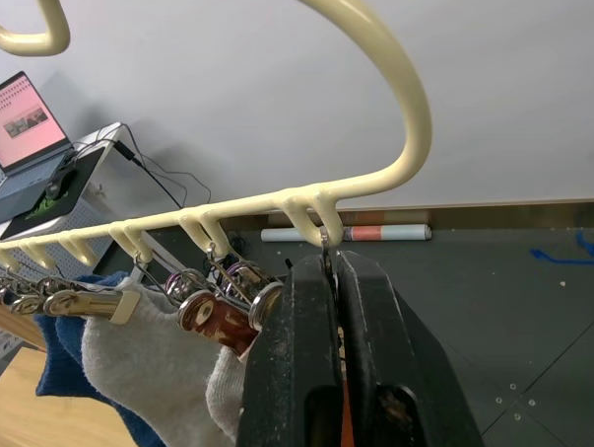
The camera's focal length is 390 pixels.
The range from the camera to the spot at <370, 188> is 101 millimeters.
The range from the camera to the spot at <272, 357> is 63 millimeters.
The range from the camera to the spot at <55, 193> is 976 millimeters.
